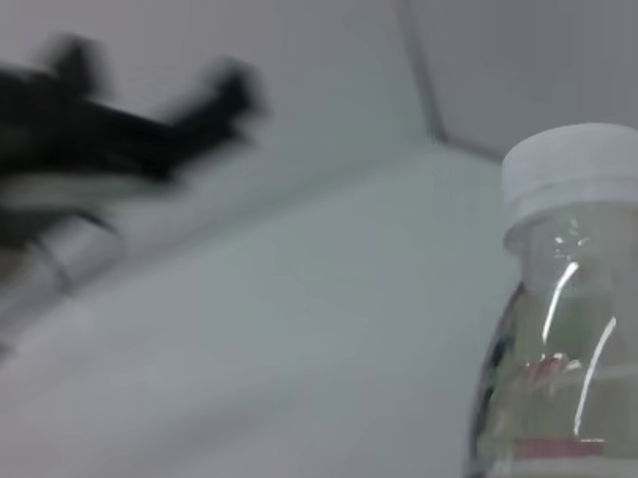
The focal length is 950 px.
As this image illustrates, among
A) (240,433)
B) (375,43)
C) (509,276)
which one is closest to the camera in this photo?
(240,433)

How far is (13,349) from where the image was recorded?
2.814 feet

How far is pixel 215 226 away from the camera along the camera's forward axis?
0.944 meters

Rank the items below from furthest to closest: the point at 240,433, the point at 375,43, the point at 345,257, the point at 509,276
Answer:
1. the point at 375,43
2. the point at 345,257
3. the point at 509,276
4. the point at 240,433

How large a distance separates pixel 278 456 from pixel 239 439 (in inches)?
1.64

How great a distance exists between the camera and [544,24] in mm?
761

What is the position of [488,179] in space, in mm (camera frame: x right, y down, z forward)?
(165, -58, 918)

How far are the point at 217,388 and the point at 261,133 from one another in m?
0.324

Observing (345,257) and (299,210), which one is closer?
(345,257)

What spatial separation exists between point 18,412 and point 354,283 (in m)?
0.275

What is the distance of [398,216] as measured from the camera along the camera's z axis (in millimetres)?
893

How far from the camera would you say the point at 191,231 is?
3.073 feet

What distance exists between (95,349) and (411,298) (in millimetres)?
270

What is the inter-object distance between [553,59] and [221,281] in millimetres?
347

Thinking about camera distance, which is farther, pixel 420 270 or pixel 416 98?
pixel 416 98

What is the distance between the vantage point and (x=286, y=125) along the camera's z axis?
942 mm

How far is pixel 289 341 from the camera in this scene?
0.722 meters

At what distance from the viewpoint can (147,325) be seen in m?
0.823

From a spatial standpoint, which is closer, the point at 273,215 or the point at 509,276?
the point at 509,276

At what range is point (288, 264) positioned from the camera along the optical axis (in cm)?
86.2

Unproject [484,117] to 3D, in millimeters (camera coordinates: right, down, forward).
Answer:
(160, -118, 920)

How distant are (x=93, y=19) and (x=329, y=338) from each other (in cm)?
35.8

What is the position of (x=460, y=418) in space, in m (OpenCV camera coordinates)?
(0.084, 0.108, 0.566)
